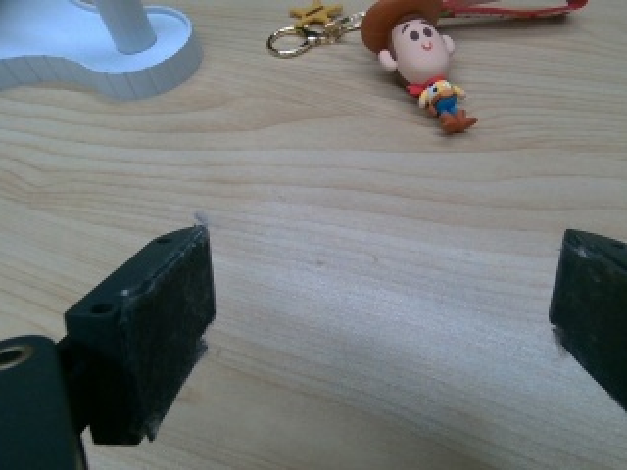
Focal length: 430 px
Find the distance between the spot at pixel (247, 106) and the camera. A rough figure will do. Tell me briefly.
=> Around 0.21 metres.
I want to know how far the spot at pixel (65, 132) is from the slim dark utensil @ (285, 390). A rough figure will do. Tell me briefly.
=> This photo doesn't show any slim dark utensil.
Do you see a gold clasp anywhere?
=> Yep.
